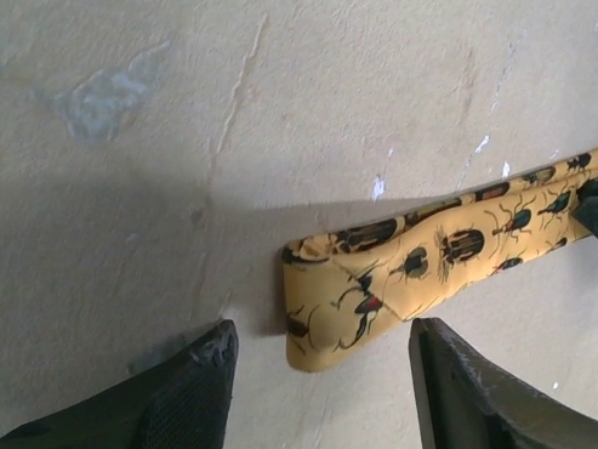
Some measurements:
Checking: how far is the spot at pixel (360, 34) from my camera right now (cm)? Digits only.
15.1

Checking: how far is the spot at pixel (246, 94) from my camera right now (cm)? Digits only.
13.7

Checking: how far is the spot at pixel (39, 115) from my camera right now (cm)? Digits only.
11.3

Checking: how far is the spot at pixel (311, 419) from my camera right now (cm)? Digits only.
18.3

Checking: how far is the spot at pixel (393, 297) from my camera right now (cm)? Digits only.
17.1

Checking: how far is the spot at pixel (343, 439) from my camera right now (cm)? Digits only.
19.6

